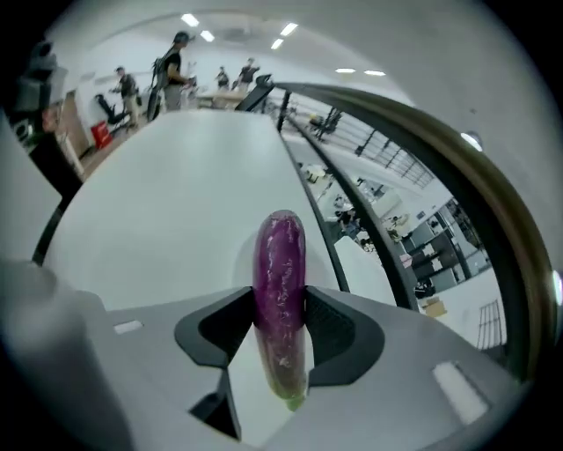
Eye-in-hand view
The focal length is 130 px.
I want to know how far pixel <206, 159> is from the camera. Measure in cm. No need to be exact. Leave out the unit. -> 27
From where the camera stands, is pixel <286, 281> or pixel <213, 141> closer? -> pixel <286, 281>
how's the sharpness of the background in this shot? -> Soft and a bit blurry
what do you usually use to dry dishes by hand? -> A dish towel
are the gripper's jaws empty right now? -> No, they're holding something purple.
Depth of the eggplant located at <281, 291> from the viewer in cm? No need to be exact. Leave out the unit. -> 9
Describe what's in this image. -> A gripper with black fingertips holds a purple eggplant over a white table, with a few people standing in the far background and a lower floor of a workspace visible past a railing on the right.
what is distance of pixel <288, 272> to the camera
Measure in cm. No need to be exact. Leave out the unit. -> 9
